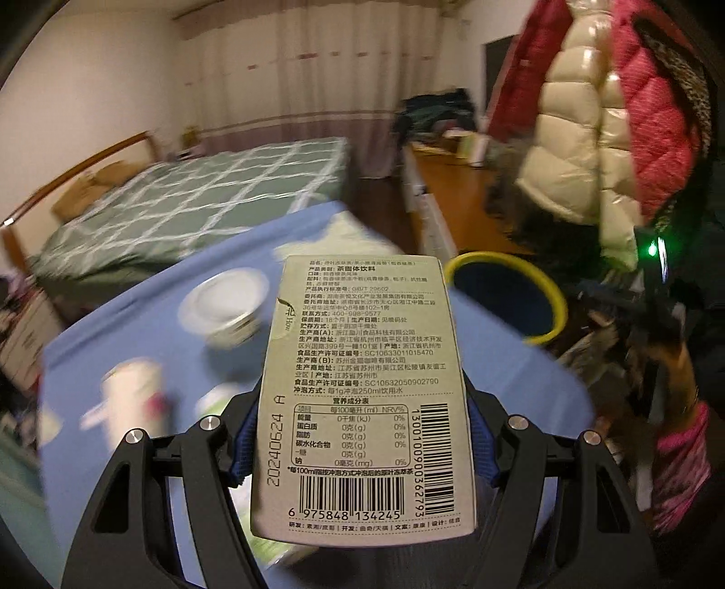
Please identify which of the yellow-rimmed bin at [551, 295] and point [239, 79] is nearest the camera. yellow-rimmed bin at [551, 295]
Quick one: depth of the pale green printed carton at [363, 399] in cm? 8.7
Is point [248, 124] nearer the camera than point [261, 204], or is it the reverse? point [261, 204]
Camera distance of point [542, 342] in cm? 36.4
